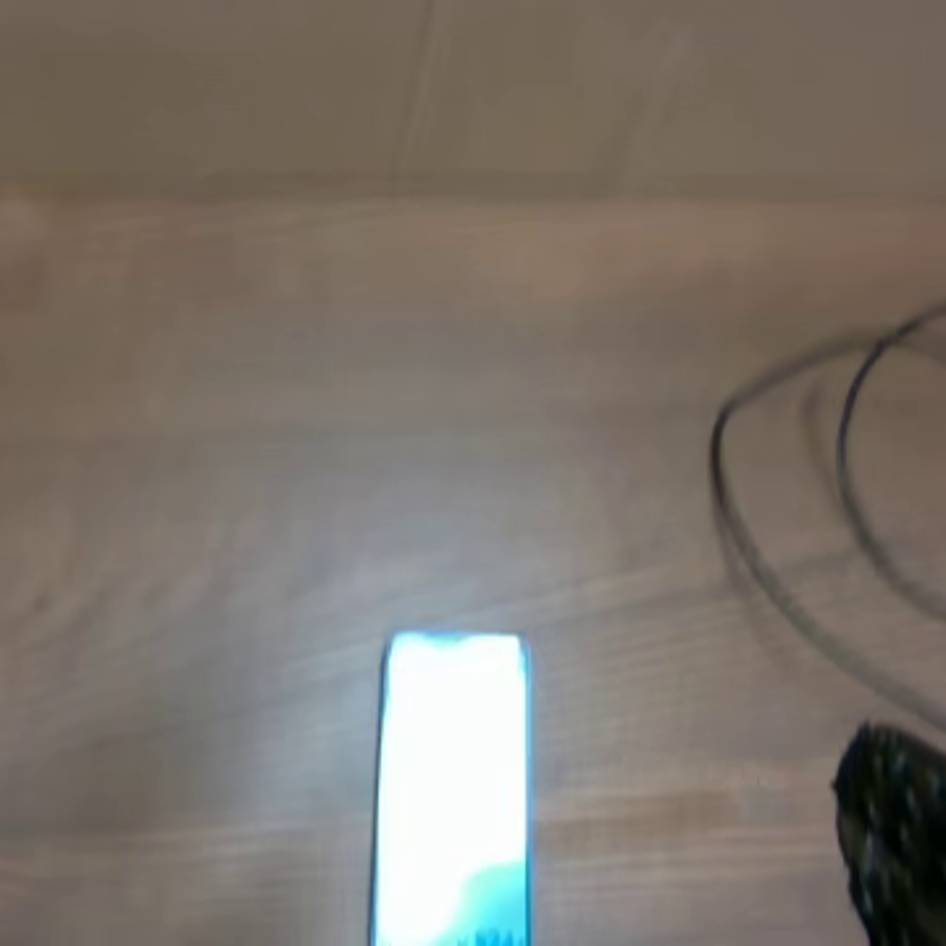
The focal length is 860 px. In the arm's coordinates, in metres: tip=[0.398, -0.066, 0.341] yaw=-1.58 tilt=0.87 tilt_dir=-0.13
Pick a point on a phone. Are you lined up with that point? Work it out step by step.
Phone: pixel (450, 894)
Where the gripper would land, going straight down: (266, 823)
Error right in the image ≈ 0.088 m
Error up in the image ≈ -0.031 m
Image right, in the arm's axes = (cos(yaw), sin(yaw)) = (cos(-1.58), sin(-1.58)) = (-0.009, -1.000)
Image up, in the arm's axes = (-sin(yaw), cos(yaw)) = (1.000, -0.009)
Move = error right * image right + error up * image up = 0.088 * (-0.009, -1.000) + (-0.031) * (1.000, -0.009) = (-0.032, -0.088) m
Target = tip + move = (0.398, -0.066) + (-0.032, -0.088) = (0.366, -0.154) m
Length of the move = sqrt((-0.032)^2 + (-0.088)^2) = 0.094 m
Lined up (within 0.02 m)? 0.094 >= 0.02, so no
